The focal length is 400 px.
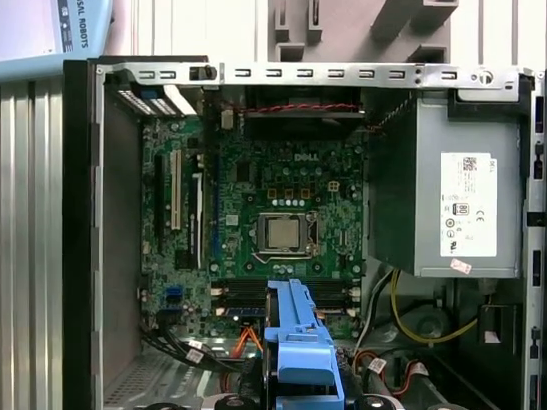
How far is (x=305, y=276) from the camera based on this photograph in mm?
433

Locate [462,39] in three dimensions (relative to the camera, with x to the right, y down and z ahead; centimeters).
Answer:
(21.7, -19.0, 45.7)

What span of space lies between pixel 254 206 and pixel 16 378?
346 mm

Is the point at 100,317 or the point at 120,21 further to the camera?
the point at 120,21

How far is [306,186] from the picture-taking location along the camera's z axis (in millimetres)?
436

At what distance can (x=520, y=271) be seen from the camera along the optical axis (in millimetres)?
293

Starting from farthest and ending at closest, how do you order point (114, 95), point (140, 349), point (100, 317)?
point (140, 349)
point (114, 95)
point (100, 317)

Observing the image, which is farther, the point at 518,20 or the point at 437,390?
the point at 518,20

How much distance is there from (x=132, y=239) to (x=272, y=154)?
173mm

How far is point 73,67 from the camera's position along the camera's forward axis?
0.28m

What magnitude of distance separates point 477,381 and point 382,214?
179mm

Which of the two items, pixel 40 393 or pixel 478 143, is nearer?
pixel 478 143

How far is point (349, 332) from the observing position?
43.4 centimetres

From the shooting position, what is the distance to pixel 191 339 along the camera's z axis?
0.43 m

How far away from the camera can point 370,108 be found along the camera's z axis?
1.140 feet

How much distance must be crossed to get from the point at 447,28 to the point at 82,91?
1.287ft

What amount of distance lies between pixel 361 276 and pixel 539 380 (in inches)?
7.41

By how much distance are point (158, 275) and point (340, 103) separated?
269mm

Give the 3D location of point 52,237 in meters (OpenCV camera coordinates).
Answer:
(-0.256, 0.038, 0.454)

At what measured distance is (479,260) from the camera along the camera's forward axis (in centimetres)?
29.3

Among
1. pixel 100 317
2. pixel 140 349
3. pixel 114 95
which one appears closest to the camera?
pixel 100 317

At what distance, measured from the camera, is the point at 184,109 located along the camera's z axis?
415 millimetres

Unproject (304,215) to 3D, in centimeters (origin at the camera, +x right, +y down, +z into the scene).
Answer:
(3.4, 1.2, 43.1)
